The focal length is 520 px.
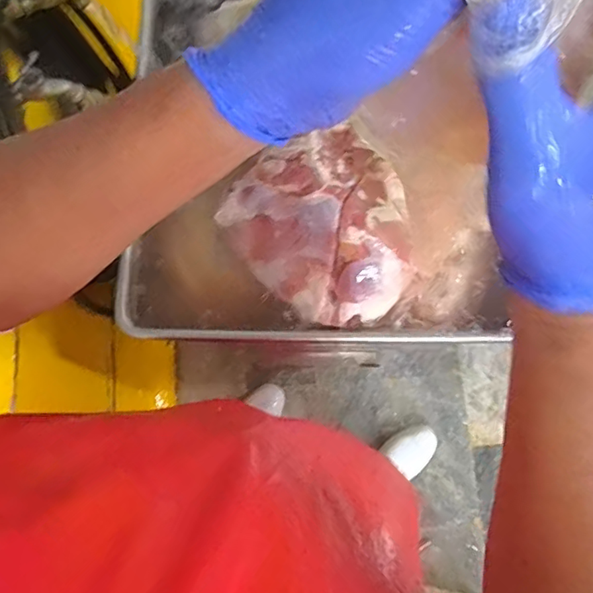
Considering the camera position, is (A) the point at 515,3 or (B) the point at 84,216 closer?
(A) the point at 515,3

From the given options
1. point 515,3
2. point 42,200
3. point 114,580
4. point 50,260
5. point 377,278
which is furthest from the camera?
point 377,278

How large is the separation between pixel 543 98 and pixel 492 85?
19 mm

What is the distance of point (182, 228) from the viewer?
34.33 inches

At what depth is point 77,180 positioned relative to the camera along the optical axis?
0.812 ft

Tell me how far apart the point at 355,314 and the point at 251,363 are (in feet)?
2.338

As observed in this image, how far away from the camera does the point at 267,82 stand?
0.205m

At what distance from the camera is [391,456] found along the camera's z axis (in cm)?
132.8

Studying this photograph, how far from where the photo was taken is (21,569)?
0.178 metres

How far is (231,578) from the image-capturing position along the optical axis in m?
0.225

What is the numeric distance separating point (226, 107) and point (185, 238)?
2.240 feet

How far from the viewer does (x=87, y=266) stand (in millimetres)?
295

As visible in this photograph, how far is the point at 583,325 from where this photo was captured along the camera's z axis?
0.219 m

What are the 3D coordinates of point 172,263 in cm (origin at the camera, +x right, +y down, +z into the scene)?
(-21.0, -5.7, 88.9)

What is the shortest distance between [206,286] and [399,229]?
32.9 cm

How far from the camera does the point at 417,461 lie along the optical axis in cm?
130.9

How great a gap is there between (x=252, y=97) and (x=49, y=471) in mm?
178

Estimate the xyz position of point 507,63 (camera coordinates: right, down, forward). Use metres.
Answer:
(0.070, -0.078, 0.170)

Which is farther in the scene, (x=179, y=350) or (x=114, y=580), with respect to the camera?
(x=179, y=350)

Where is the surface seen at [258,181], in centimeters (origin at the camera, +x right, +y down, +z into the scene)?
(-5.9, -17.7, 80.1)

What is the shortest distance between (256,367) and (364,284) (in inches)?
29.52

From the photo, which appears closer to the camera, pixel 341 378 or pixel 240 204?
pixel 240 204

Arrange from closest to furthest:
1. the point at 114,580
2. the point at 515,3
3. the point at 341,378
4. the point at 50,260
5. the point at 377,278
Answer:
1. the point at 515,3
2. the point at 114,580
3. the point at 50,260
4. the point at 377,278
5. the point at 341,378
